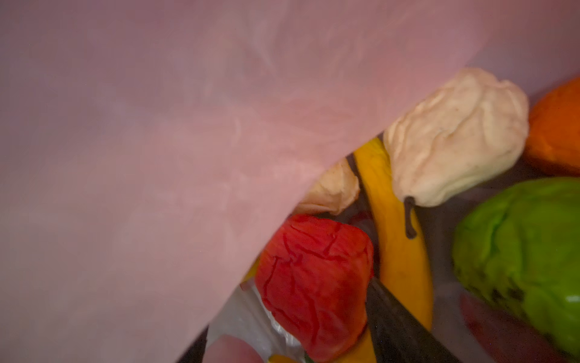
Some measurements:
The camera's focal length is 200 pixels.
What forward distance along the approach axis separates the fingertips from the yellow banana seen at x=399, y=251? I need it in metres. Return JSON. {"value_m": 0.024}
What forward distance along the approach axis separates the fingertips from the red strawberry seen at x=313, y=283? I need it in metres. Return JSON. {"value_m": 0.012}
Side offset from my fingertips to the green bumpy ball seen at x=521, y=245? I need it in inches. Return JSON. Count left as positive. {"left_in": -3.6}
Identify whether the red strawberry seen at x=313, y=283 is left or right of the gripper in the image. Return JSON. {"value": "right"}
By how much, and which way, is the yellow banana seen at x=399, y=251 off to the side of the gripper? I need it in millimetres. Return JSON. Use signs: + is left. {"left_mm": -66}
